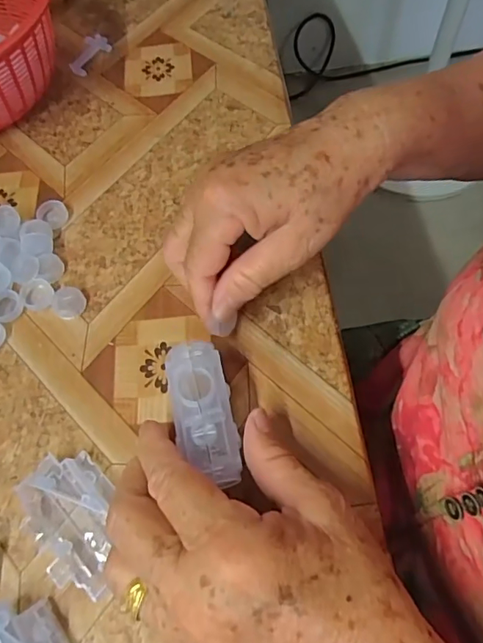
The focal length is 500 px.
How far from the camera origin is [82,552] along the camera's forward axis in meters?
0.26

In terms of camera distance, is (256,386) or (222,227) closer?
(222,227)

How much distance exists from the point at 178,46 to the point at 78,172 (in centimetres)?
16.4

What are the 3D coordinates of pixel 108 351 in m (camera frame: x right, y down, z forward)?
(-0.081, 0.018, 0.304)

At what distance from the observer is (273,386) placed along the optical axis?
28.9cm

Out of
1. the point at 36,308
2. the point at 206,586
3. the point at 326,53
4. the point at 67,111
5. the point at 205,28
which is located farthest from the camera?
the point at 326,53

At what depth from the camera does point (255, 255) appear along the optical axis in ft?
0.85

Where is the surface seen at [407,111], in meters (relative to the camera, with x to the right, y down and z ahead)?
(0.085, -0.108, 0.252)

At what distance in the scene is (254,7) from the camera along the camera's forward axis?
446 millimetres

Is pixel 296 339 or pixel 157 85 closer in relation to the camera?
pixel 296 339

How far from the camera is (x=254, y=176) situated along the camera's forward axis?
0.24 meters

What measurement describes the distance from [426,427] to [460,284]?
3.35 inches

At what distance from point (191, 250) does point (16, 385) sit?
0.14 meters

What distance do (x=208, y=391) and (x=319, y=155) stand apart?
12.8 centimetres

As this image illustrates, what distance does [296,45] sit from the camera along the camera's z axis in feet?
5.15

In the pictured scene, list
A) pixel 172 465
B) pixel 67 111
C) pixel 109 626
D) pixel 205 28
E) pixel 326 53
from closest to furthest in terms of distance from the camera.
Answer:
pixel 172 465 → pixel 109 626 → pixel 67 111 → pixel 205 28 → pixel 326 53

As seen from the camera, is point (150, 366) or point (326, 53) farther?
point (326, 53)

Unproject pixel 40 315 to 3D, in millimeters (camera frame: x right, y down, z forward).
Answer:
(-128, -4, 316)

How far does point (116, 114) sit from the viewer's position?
39.4cm

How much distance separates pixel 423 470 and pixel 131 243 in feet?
0.75

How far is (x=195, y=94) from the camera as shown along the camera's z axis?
0.40 metres

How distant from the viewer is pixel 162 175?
36.1cm

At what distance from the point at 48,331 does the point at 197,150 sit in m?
0.17
